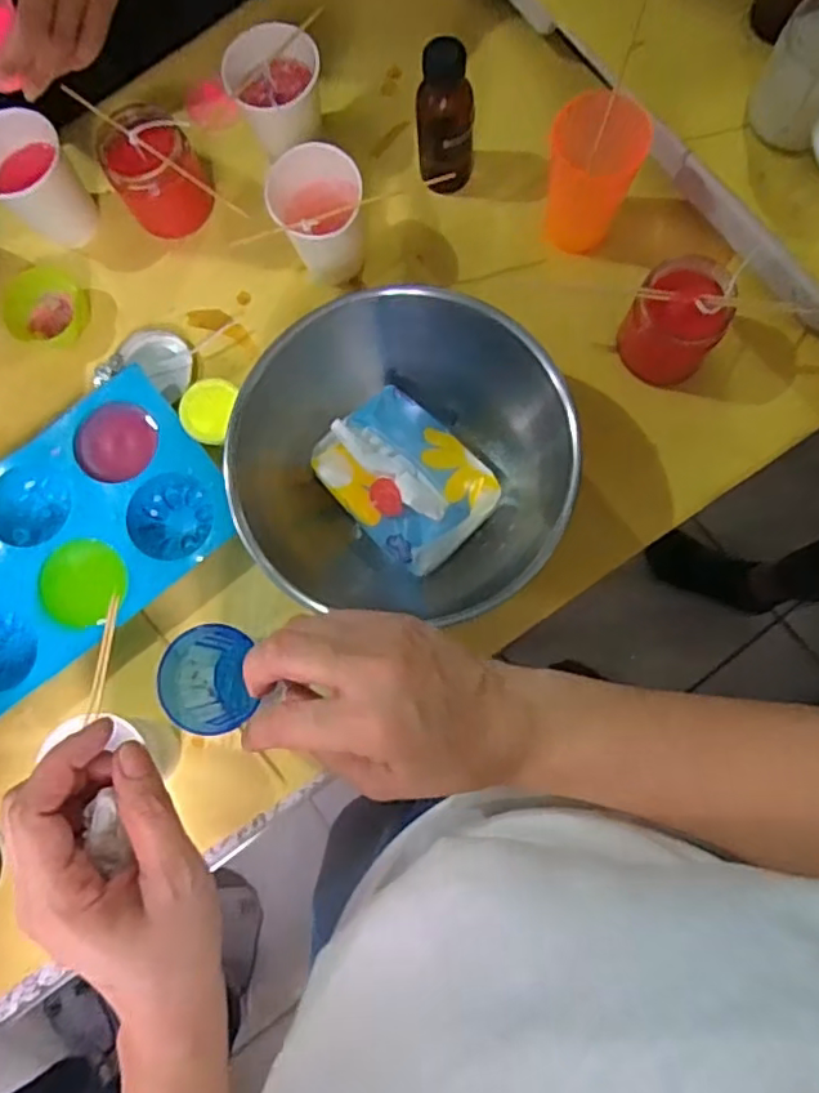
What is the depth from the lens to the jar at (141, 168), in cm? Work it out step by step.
Edge pixels: (114, 112), (200, 229)
True size parallel to the image plane ≈ 11.6 cm
Apparent size = √((200 − 114)² + (229 − 112)²) = 145 px
Focal length ≈ 730 px
Depth = focal length × true size ÷ apparent size = 730 × 11.6 ÷ 145 = 58.4 cm
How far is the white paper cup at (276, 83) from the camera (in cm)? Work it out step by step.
Edge pixels: (271, 21), (272, 161)
True size parallel to the image plane ≈ 11.2 cm
Apparent size = √((272 − 271)² + (161 − 21)²) = 140 px
Depth = focal length × true size ÷ apparent size = 730 × 11.2 ÷ 140 = 58.4 cm
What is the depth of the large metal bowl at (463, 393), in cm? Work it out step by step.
Edge pixels: (224, 455), (582, 455)
True size parallel to the image plane ≈ 26.0 cm
Apparent size = 582 − 224 = 358 px
Depth = focal length × true size ÷ apparent size = 730 × 26.0 ÷ 358 = 53.0 cm
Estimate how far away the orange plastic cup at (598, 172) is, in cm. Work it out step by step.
Edge pixels: (625, 95), (551, 244)
True size parallel to the image plane ≈ 12.4 cm
Apparent size = √((625 − 551)² + (244 − 95)²) = 166 px
Depth = focal length × true size ÷ apparent size = 730 × 12.4 ÷ 166 = 54.5 cm
